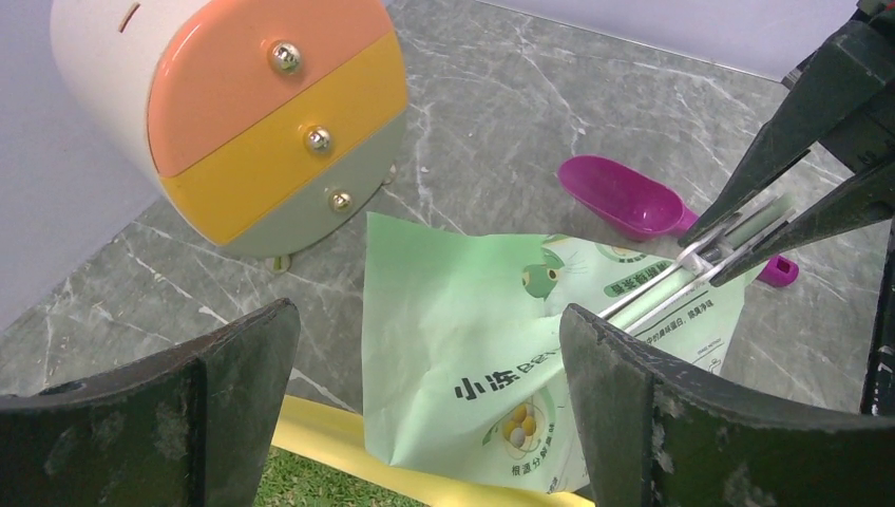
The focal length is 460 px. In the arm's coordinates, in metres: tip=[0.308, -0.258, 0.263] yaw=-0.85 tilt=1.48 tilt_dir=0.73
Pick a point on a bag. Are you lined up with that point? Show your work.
Bag: at (468, 296)
Where the gripper would land if lowered vertically: (447, 389)
Gap right in the image ≈ 0.011 m
Gap up in the image ≈ 0.050 m
Image right, in the arm's axes = (cos(yaw), sin(yaw)) = (cos(-0.85), sin(-0.85)) = (0.660, -0.751)
Image up, in the arm's axes = (-sin(yaw), cos(yaw)) = (0.751, 0.660)
Move = gap right * image right + gap up * image up = 0.011 * (0.660, -0.751) + 0.050 * (0.751, 0.660) = (0.045, 0.025) m
Target = tip + move = (0.308, -0.258) + (0.045, 0.025) = (0.353, -0.233) m
Distance to move = sqrt(0.045^2 + 0.025^2) = 0.051 m
Lined up (within 0.02 m)? 0.051 >= 0.02, so no
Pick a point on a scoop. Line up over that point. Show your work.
Scoop: at (629, 200)
Where the gripper would land if lowered vertically: (447, 389)
Gap right in the image ≈ 0.168 m
Gap up in the image ≈ 0.234 m
Image right, in the arm's axes = (cos(yaw), sin(yaw)) = (cos(-0.85), sin(-0.85)) = (0.660, -0.751)
Image up, in the arm's axes = (-sin(yaw), cos(yaw)) = (0.751, 0.660)
Move = gap right * image right + gap up * image up = 0.168 * (0.660, -0.751) + 0.234 * (0.751, 0.660) = (0.287, 0.028) m
Target = tip + move = (0.308, -0.258) + (0.287, 0.028) = (0.595, -0.230) m
Distance to move = sqrt(0.287^2 + 0.028^2) = 0.288 m
Lined up before the move (within 0.02 m)? 0.288 >= 0.02, so no
